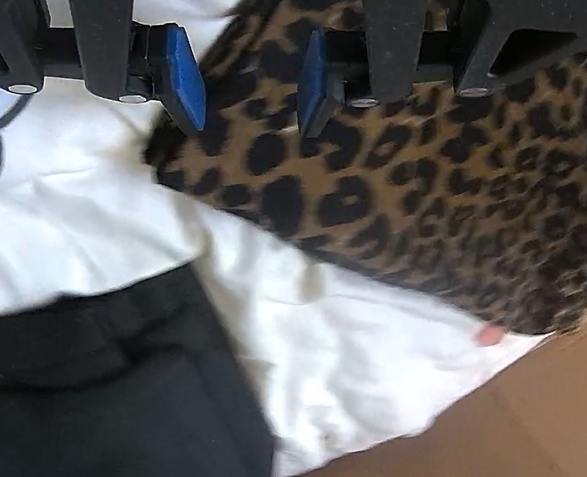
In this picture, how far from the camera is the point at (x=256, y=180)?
20.5 cm
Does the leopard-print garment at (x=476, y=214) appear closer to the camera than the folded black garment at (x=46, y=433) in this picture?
no
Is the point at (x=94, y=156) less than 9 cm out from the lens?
no
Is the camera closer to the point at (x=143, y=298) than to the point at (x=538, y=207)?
yes
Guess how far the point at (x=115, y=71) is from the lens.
8.9 cm
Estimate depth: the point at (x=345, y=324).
31.3 cm
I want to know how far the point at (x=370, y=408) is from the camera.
37.8 cm
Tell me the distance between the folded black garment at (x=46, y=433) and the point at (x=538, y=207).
32.4 cm
